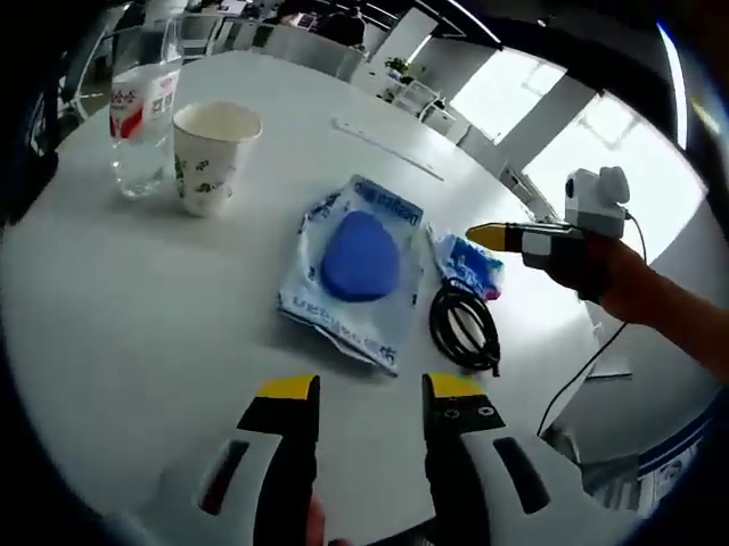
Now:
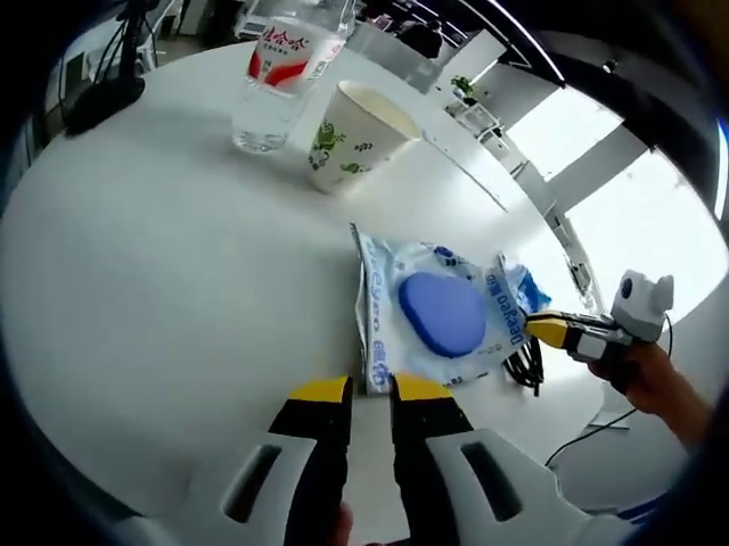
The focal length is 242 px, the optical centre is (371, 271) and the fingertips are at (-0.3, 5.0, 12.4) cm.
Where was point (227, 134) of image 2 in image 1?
[120, 185]
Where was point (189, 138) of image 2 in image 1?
[92, 199]
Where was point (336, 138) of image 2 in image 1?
[181, 165]
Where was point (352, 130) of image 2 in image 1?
[188, 154]
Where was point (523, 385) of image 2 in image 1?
[476, 369]
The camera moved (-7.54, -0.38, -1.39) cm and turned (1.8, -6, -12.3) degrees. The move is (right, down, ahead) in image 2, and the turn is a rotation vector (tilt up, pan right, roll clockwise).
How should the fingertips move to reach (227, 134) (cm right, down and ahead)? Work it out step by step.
In image 1: (120, 185)
Lens distortion: too large to triangulate
Depth by eye ~ 15.4 cm
Right of the camera ~ -12.4 cm
Down from the camera ~ -11.7 cm
From the fingertips = (right, down, depth) - fingertips = (-12.4, -11.7, 15.4) - (-0.3, 5.0, 12.4) = (-12.1, -16.7, 3.0) cm
Between the fingers? no
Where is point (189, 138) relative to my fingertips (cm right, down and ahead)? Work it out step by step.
In image 1: (92, 199)
Lens distortion: too large to triangulate
Depth by eye ~ 13.0 cm
Right of the camera ~ -14.7 cm
Down from the camera ~ -10.8 cm
From the fingertips = (right, down, depth) - fingertips = (-14.7, -10.8, 13.0) - (-0.3, 5.0, 12.4) = (-14.4, -15.8, 0.6) cm
Between the fingers? no
